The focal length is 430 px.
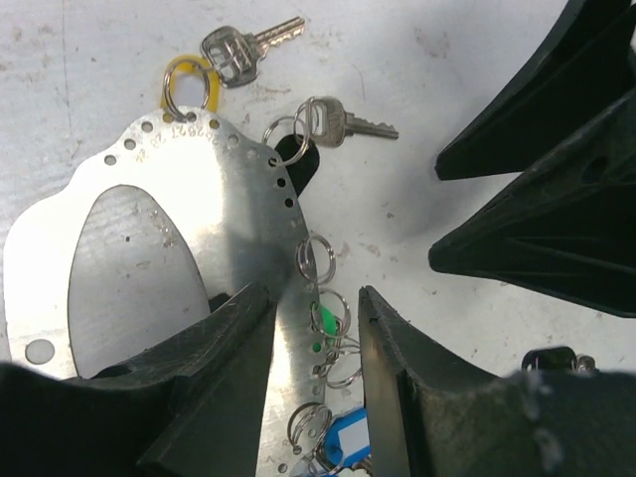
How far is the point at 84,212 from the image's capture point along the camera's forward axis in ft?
0.54

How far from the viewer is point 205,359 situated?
0.267ft

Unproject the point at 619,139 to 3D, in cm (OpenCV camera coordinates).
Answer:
(8.2, -2.7, 11.4)

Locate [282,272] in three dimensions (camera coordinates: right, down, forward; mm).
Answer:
(-16, 15, 194)

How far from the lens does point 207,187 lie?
18.4cm

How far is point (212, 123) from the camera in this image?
0.607 feet

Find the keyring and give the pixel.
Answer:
(227, 199)

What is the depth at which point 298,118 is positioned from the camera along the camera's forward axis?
0.666ft

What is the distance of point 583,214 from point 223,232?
137 millimetres

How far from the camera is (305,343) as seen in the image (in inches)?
7.67

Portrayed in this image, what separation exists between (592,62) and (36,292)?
0.23 meters

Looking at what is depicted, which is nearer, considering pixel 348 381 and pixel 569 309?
pixel 348 381

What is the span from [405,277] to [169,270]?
0.12 meters

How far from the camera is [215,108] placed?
18.6cm

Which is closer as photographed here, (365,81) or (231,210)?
(231,210)

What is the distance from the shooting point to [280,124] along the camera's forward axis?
0.653ft

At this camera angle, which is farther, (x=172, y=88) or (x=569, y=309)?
(x=569, y=309)

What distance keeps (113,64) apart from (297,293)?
12.0cm
